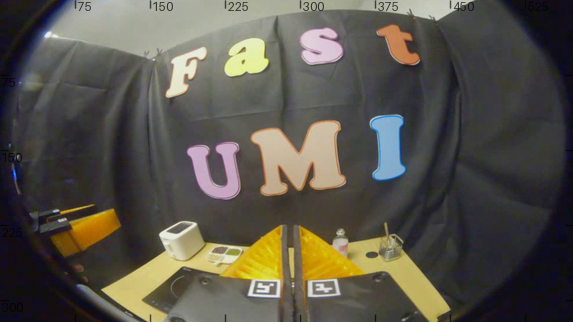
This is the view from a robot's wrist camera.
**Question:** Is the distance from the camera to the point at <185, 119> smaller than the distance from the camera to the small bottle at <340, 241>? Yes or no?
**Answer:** No

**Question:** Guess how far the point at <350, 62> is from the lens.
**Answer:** 70.0 cm

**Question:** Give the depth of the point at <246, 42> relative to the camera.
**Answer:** 77.9 cm

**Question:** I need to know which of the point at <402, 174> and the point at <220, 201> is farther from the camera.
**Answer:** The point at <220, 201>

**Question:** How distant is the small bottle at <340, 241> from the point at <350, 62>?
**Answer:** 85.6 cm

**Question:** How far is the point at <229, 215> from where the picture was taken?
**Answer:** 86.0 cm

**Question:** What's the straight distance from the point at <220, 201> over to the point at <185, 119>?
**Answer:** 50.5 cm

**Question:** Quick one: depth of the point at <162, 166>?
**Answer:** 88.6 cm

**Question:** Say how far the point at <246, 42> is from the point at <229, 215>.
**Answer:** 100.5 cm

